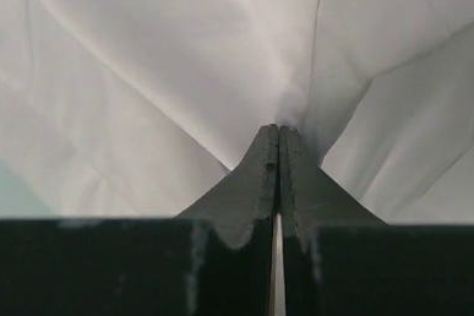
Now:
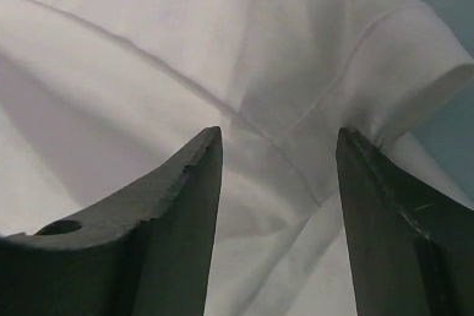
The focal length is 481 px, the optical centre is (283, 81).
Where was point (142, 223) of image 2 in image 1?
on the gripper
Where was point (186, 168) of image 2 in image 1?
on the gripper
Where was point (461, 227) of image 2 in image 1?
on the gripper
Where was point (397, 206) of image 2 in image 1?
on the gripper
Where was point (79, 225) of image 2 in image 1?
on the gripper
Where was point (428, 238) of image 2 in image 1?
on the gripper
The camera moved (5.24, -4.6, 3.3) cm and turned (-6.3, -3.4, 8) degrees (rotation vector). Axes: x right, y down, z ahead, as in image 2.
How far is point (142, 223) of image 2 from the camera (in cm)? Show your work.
In image 1: it moves with the camera, so can't triangulate
Estimated depth ~ 7.6 cm
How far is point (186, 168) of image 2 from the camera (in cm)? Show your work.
In image 1: it moves with the camera, so can't triangulate
Estimated depth ~ 10.6 cm
